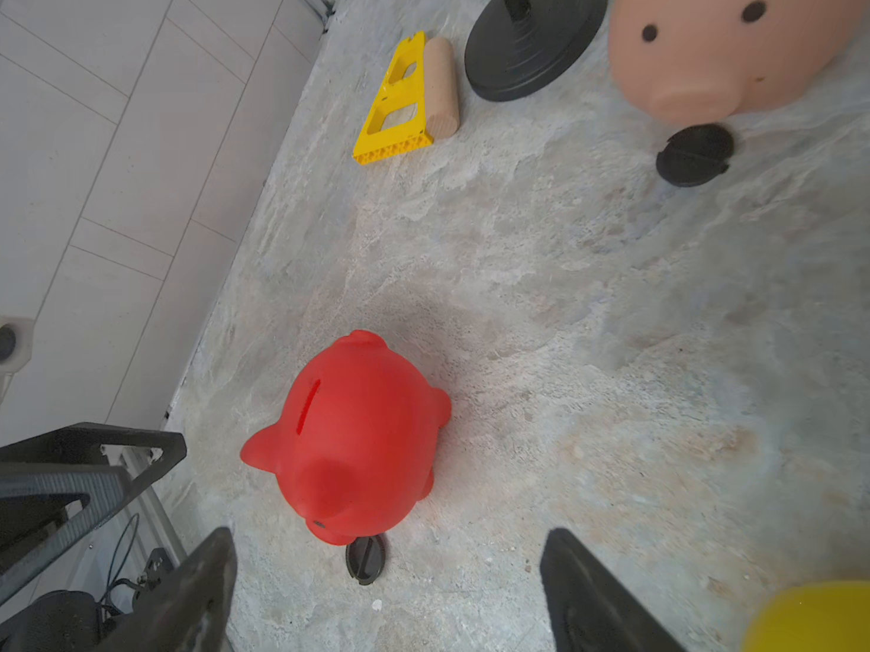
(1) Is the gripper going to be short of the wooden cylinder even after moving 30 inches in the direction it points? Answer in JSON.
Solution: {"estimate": false}
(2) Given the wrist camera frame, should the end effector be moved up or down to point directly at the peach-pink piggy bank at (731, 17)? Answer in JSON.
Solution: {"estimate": "up"}
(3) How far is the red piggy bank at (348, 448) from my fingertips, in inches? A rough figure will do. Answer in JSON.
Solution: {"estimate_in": 5}
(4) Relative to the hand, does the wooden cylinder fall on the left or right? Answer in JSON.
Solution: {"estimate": "right"}
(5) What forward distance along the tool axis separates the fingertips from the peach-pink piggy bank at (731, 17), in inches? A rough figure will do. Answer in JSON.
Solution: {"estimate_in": 6}
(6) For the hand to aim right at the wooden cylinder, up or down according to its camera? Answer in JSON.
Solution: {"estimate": "up"}
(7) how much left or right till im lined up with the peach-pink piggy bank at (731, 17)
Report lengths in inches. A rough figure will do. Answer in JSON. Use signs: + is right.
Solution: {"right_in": 6}
